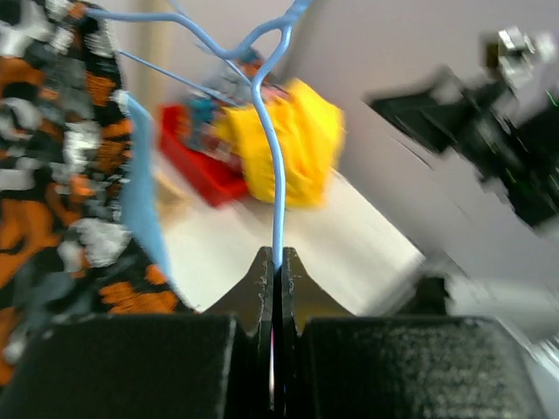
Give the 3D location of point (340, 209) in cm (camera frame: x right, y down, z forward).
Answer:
(15.5, 0.2, 90.8)

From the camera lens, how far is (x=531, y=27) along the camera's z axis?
2.217 feet

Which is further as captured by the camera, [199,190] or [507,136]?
[199,190]

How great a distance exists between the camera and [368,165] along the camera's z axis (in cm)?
103.3

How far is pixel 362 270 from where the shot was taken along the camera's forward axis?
794 mm

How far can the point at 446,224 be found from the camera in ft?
3.009

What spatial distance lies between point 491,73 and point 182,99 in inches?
28.87

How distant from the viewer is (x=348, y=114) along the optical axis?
102.7cm

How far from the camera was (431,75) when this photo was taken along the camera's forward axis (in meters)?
0.830

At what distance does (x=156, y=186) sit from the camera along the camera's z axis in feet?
2.335

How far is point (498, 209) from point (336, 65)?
58.9 centimetres

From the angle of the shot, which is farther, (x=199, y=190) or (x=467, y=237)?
(x=467, y=237)

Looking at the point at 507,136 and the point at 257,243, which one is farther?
the point at 257,243

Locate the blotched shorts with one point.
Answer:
(52, 175)

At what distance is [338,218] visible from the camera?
0.881 metres

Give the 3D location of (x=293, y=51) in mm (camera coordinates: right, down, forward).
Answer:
(35, -487, 1054)

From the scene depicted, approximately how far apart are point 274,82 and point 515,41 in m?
0.809

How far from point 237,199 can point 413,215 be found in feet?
1.699
